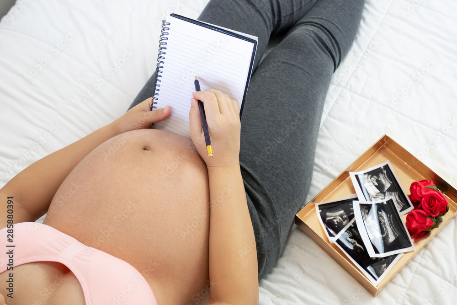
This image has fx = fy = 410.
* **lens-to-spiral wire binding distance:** 69.5 cm
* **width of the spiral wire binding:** 1.3 cm
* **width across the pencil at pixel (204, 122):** 0.6 cm
